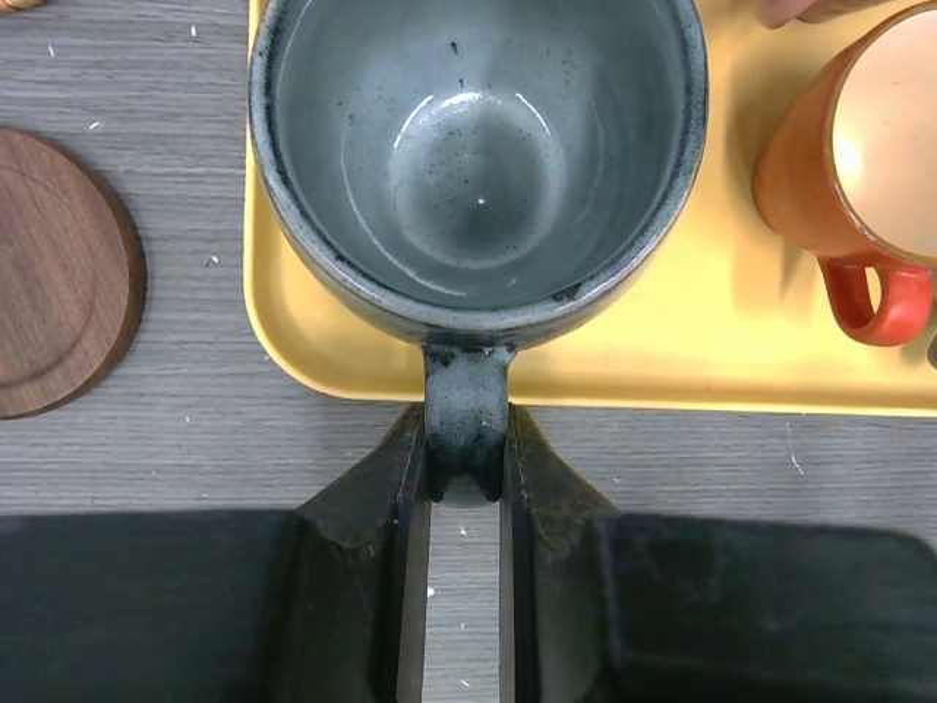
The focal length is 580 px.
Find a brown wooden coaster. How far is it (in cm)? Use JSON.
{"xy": [60, 270], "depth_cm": 17.5}
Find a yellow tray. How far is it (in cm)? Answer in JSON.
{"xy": [658, 359], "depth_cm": 19.6}
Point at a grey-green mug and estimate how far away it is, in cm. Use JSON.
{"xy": [475, 147], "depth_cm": 13.0}
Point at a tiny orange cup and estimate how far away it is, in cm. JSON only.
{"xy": [865, 163], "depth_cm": 14.4}
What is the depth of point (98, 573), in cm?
3.3
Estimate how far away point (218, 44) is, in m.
0.18
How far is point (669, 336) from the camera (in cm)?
19.5
